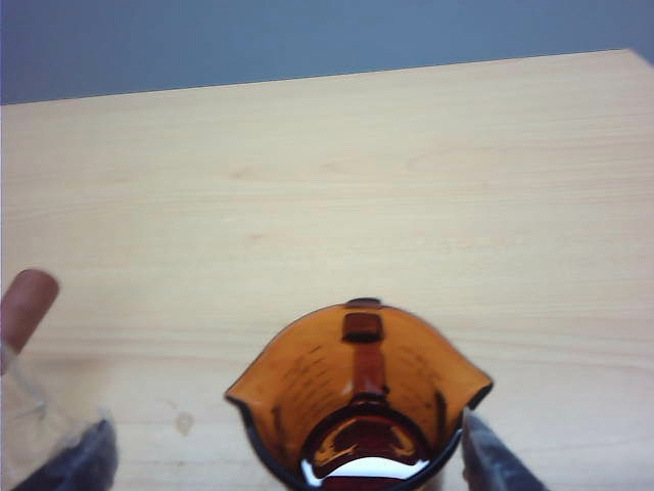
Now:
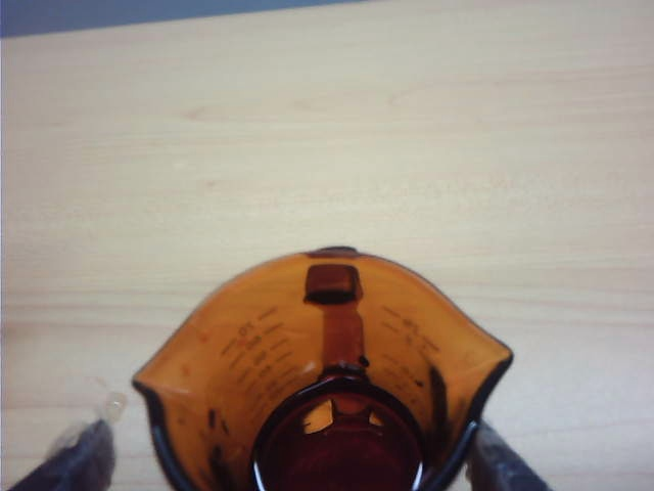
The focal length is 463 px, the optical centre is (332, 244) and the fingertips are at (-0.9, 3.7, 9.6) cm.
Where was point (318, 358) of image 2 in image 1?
[350, 385]
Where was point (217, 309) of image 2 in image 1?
[281, 345]
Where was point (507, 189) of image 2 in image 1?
[507, 247]
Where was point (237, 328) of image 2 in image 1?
[294, 360]
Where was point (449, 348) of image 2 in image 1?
[449, 377]
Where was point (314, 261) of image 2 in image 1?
[349, 310]
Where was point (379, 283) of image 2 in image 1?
[398, 328]
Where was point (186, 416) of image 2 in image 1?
[262, 421]
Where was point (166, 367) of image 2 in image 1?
[247, 386]
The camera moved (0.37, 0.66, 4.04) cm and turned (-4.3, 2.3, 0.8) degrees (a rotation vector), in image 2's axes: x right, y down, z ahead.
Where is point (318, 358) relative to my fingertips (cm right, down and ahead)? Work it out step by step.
Match in image 1: (350, 385)
Lens distortion: small
With the camera's turn undone = (350, 385) rotated by (4.3, -2.3, -0.8) degrees = (333, 348)
Parallax in x = 333 - 318 = 15 px
Pixels from centre = 333 - 332 = 1 px
Depth = (focal length · move right - pixels from centre · move ahead) / parallax = (463 · 0.37 - 1 · 4.04) / 15 = (171.31 - 4.04) / 15 = 167.27 / 15 = 11.2 cm
Right of the camera = (x - centre x) · depth / focal length = (318 - 332) · 11.2 / 463 = -0.3 cm
Down from the camera = (y - centre y) · depth / focal length = (358 - 244) · 11.2 / 463 = 2.8 cm
From the fingertips = (right, down, depth) - fingertips = (-0.3, 2.8, 11.2) - (-0.9, 3.7, 9.6) = (0.6, -0.9, 1.6) cm
Between the fingers? no
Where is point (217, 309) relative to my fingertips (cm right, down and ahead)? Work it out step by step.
Match in image 1: (281, 345)
Lens distortion: small
With the camera's turn undone = (281, 345) rotated by (4.3, -2.3, -0.8) degrees = (264, 310)
Parallax in x = 264 - 217 = 47 px
Pixels from centre = 264 - 332 = -68 px
Depth = (focal length · move right - pixels from centre · move ahead) / parallax = (463 · 0.37 - (-68) · 4.04) / 47 = (171.31 - (-274.72)) / 47 = 446.03 / 47 = 9.5 cm
Right of the camera = (x - centre x) · depth / focal length = (217 - 332) · 9.5 / 463 = -2.4 cm
Down from the camera = (y - centre y) · depth / focal length = (309 - 244) · 9.5 / 463 = 1.3 cm
From the fingertips = (right, down, depth) - fingertips = (-2.4, 1.3, 9.5) - (-0.9, 3.7, 9.6) = (-1.5, -2.4, -0.1) cm
Between the fingers? no
